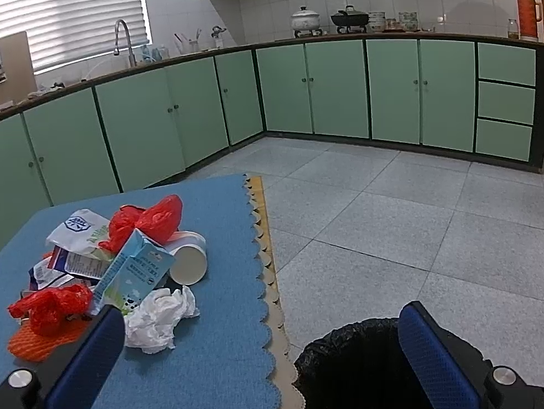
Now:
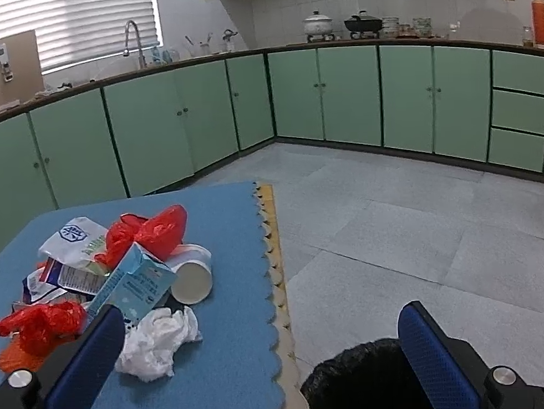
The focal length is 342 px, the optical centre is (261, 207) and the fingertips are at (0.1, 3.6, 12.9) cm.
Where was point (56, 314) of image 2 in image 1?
[66, 295]
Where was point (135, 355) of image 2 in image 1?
[139, 328]
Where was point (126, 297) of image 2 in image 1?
[129, 278]
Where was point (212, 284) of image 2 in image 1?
[207, 266]
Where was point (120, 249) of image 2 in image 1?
[123, 235]
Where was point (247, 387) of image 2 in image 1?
[241, 356]
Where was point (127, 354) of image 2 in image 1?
[133, 327]
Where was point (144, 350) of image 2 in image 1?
[147, 323]
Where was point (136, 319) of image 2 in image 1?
[139, 299]
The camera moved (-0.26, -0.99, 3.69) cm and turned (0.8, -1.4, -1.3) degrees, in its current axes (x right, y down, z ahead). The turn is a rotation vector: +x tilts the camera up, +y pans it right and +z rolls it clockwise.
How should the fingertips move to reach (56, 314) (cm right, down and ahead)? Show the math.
Match in image 1: (66, 295)
Lens distortion: too large to triangulate
Depth ≈ 27.3 cm
Right of the camera ≈ -19.7 cm
Down from the camera ≈ 10.3 cm
Offset = (right, down, depth) − fingertips = (-19.7, 10.3, 27.3) − (0.1, 3.6, 12.9) = (-19.8, 6.7, 14.4) cm
If I closed now, would that point be between the fingertips? no
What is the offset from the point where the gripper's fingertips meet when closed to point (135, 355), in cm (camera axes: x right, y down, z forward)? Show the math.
Match in image 1: (139, 328)
Lens distortion: too large to triangulate
Depth ≈ 27.0 cm
Right of the camera ≈ -11.4 cm
Down from the camera ≈ 13.2 cm
Offset = (right, down, depth) − fingertips = (-11.4, 13.2, 27.0) − (0.1, 3.6, 12.9) = (-11.5, 9.6, 14.1) cm
If I closed now, would that point be between the fingertips? no
